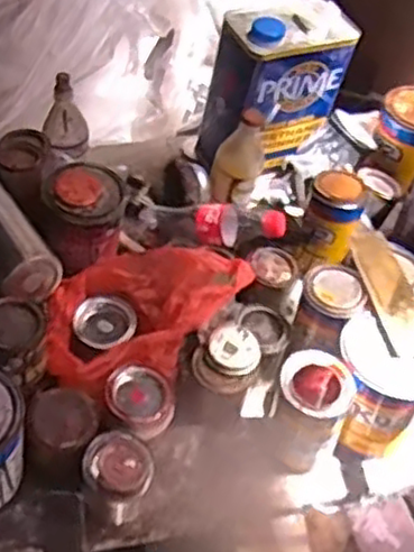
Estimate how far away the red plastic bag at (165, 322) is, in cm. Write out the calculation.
Edge pixels: (47, 327), (255, 277)
True span ≈ 25.0 cm
Span in the image = sqrt((255 - 47)^2 + (327 - 277)^2) = 214 px
Focal length ≈ 750 px
Distance = focal length * true span / span in the image = 750 * 25.0 / 214 = 87.6 cm
